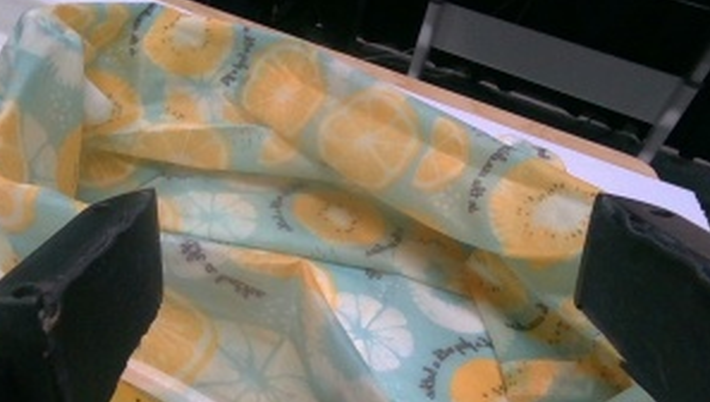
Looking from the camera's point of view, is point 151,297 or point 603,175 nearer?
point 151,297

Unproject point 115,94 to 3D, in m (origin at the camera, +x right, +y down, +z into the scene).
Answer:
(-0.124, -0.055, 0.261)

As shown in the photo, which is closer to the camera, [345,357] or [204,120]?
[345,357]

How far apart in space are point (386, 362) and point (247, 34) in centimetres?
17.2

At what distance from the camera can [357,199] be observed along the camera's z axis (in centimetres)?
27.7

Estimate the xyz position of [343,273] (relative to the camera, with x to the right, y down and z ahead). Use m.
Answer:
(-0.006, 0.034, 0.247)

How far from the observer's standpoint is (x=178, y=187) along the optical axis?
25.5 centimetres

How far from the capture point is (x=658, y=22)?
1621mm

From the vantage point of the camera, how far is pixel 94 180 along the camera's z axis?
9.55 inches

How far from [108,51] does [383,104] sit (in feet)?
0.473

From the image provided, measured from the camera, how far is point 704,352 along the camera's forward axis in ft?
0.234

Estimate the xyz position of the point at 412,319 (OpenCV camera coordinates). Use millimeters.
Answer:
(25, 52, 234)

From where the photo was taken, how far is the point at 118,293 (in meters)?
0.075

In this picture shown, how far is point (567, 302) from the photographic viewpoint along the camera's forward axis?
0.208m

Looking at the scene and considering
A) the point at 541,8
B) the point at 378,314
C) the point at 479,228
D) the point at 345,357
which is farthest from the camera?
the point at 541,8

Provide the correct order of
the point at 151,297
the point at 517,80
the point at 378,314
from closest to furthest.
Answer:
the point at 151,297 < the point at 378,314 < the point at 517,80

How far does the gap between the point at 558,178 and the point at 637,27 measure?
172.0 cm

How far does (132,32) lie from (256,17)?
65.37 inches

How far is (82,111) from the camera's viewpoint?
0.637 ft

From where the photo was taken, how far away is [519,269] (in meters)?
0.206

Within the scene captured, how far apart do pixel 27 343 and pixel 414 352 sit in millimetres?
179

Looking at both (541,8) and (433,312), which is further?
(541,8)

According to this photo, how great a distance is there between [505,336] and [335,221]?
0.311 ft
